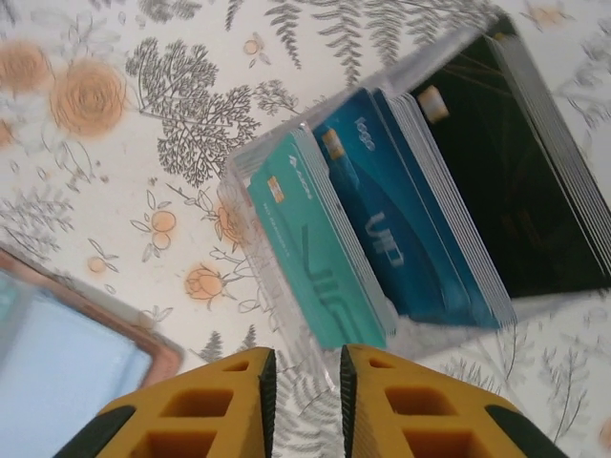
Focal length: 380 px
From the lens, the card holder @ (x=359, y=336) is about 153 millimeters away.
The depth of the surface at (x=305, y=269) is 166 millimeters.
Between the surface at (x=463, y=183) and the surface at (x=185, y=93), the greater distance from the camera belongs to the surface at (x=185, y=93).
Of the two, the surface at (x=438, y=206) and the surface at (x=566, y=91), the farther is the surface at (x=566, y=91).
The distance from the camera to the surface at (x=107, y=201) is 197 millimeters.
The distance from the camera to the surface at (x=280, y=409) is 190 millimeters.
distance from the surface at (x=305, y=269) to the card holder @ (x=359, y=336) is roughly 36 millimeters
